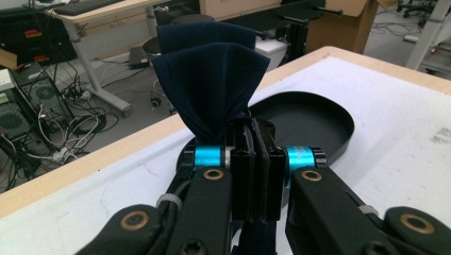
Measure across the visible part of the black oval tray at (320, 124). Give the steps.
Physical span ~ 16.3 cm
Edges: (254, 104), (349, 138)
Span in the image = sqrt((349 - 254)**2 + (138 - 104)**2) = 101 px
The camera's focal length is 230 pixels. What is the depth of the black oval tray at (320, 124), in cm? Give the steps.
Distance from the camera = focal length * physical span / span in the image = 230 * 16.3 / 101 = 37.1 cm
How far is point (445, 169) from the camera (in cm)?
31.5
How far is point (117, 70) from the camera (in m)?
2.091
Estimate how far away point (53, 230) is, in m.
0.273
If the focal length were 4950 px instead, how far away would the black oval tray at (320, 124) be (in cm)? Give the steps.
Distance from the camera = focal length * physical span / span in the image = 4950 * 16.3 / 101 = 798.9 cm
